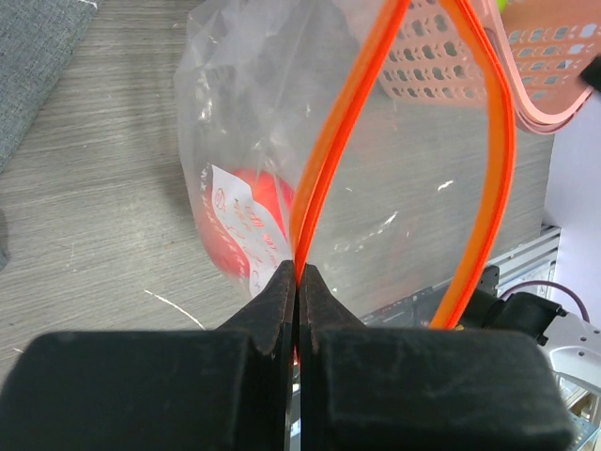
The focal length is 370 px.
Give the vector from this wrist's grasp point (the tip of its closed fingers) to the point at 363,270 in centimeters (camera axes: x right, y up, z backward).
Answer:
(8.3, -3.8, -32.3)

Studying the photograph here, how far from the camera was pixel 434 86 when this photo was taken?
1.114ft

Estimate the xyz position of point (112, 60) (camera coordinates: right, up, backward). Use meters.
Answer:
(-0.143, 0.126, -0.277)

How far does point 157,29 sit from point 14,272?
21.8 centimetres

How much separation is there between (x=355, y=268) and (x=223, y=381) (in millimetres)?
441

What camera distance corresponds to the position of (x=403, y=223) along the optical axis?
49.0 cm

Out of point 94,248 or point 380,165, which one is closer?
point 94,248

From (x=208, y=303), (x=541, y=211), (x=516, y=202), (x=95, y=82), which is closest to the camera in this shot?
(x=95, y=82)

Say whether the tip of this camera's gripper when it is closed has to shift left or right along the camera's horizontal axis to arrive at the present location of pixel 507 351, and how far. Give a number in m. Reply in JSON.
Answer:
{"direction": "right", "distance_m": 0.021}

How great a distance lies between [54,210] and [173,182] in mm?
92

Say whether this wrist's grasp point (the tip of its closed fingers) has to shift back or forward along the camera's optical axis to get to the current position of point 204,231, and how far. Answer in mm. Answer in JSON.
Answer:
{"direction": "forward", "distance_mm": 181}

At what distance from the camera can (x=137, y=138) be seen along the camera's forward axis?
30.0cm

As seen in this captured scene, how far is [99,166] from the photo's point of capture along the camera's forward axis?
0.953 feet

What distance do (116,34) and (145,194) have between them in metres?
0.12

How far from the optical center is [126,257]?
0.32 m

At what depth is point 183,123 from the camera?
1.022ft

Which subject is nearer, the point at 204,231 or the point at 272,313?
the point at 272,313

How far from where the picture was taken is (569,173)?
692mm

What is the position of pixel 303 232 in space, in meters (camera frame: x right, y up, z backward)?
(0.001, -0.002, -0.128)

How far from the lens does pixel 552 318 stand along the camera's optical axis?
465 mm

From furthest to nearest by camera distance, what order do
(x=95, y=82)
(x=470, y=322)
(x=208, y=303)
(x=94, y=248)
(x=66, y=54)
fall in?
(x=470, y=322)
(x=208, y=303)
(x=94, y=248)
(x=95, y=82)
(x=66, y=54)

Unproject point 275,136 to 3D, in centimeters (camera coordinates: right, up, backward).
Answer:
(-2.4, 8.7, -35.4)

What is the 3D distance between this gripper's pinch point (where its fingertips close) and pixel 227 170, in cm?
19.9

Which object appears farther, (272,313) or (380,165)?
(380,165)

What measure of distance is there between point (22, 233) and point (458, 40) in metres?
0.36

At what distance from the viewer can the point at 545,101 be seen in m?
0.31

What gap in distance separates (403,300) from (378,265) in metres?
0.08
